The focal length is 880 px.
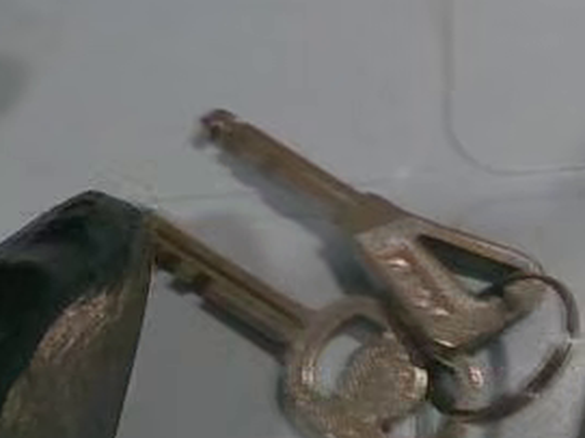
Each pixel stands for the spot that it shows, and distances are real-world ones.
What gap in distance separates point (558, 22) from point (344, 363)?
3.16 inches

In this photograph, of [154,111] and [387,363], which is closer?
[387,363]

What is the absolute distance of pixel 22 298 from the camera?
7.4 cm

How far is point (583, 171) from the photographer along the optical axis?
0.449 ft

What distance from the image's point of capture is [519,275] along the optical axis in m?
0.126

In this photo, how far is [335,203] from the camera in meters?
0.130

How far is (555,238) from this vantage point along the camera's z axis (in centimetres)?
12.9

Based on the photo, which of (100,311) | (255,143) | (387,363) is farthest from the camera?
(255,143)

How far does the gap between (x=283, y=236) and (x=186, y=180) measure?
0.018 m

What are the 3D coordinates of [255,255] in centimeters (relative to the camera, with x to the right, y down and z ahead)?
(-0.5, 0.5, 12.9)

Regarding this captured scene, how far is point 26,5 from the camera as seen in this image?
0.160m

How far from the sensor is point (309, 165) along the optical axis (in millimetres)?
135

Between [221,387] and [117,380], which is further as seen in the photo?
[221,387]

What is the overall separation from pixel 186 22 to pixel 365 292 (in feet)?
0.209

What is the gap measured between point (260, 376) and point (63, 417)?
0.143 ft

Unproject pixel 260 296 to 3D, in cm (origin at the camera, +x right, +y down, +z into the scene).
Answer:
(-0.4, 1.1, 12.3)

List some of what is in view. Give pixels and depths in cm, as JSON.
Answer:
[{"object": "keys", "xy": [387, 313], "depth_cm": 11.9}]

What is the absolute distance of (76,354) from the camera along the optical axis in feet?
0.259
